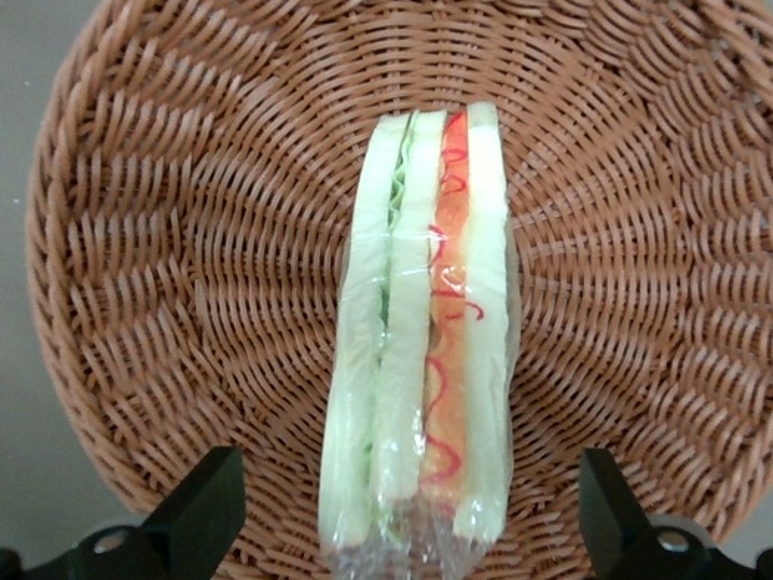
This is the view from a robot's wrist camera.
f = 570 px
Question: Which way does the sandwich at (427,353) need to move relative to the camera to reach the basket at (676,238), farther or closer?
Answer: farther

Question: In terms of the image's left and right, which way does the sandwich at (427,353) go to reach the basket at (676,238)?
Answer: right

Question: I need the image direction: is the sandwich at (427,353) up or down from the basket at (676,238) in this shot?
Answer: down

